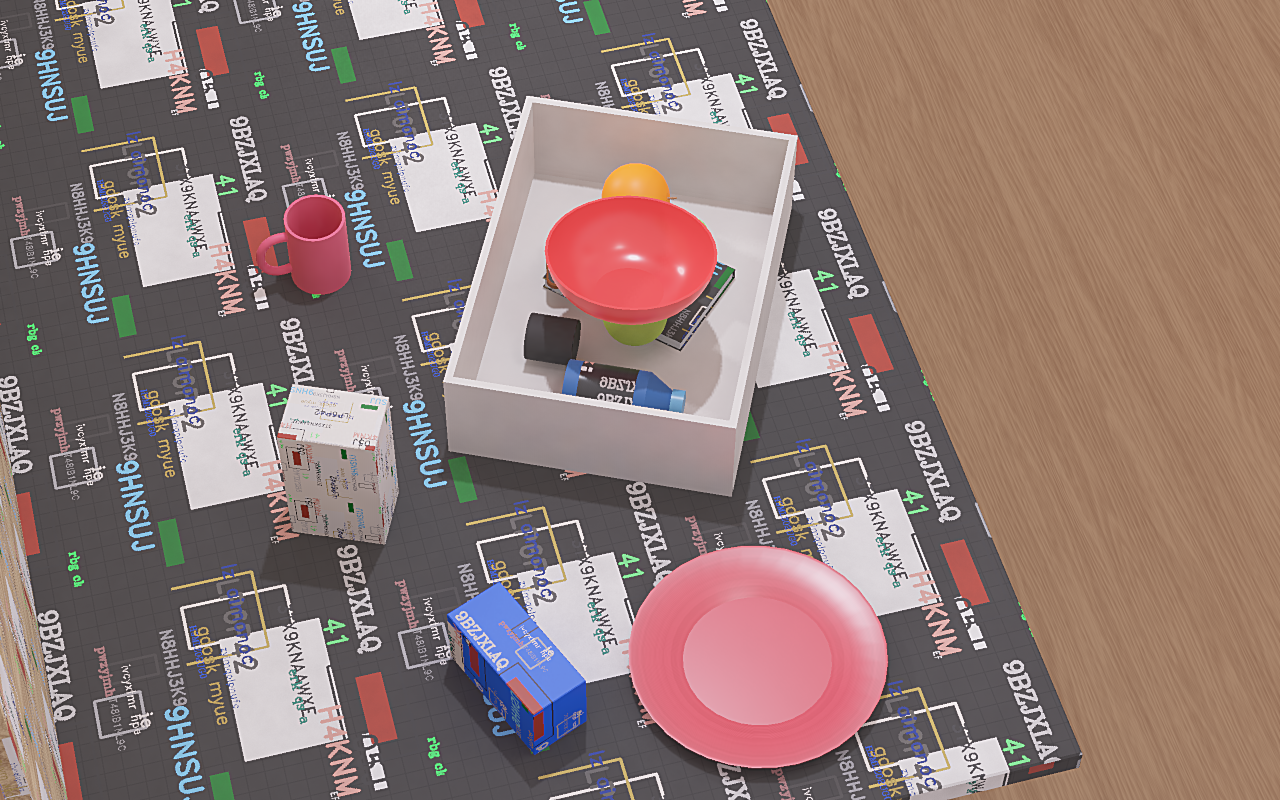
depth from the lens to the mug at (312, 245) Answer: 2.94 m
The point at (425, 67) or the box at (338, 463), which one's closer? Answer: The box at (338, 463)
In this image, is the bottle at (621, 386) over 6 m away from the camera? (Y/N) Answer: N
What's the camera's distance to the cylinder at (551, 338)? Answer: 2.92 m
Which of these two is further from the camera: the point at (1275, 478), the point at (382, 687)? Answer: The point at (1275, 478)
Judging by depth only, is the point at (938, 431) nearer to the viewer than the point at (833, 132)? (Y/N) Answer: Y
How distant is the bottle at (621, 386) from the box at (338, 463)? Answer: 0.33 m
